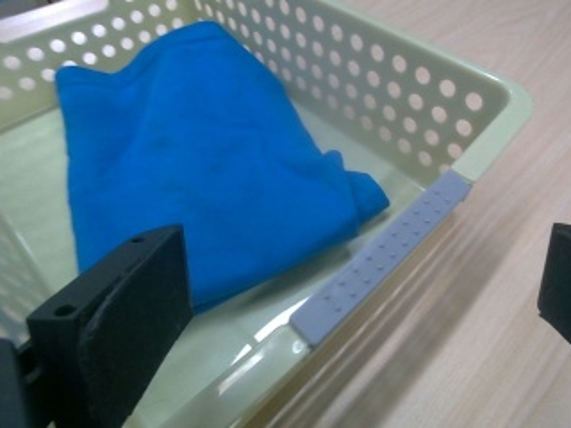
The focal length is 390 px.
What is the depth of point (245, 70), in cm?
27.4
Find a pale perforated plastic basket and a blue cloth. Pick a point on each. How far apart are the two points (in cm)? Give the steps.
Pale perforated plastic basket: at (420, 116), depth ≈ 21.2 cm
Blue cloth: at (195, 154), depth ≈ 22.3 cm
Difference in the image plane ≈ 12.8 cm
Depth difference = 22.3 - 21.2 = 1.1 cm
Straight-line distance = √(difference in the image plane² + depth difference²) = √(12.8² + 1.1²) = 12.8 cm
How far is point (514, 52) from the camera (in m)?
0.34
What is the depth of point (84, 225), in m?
0.20
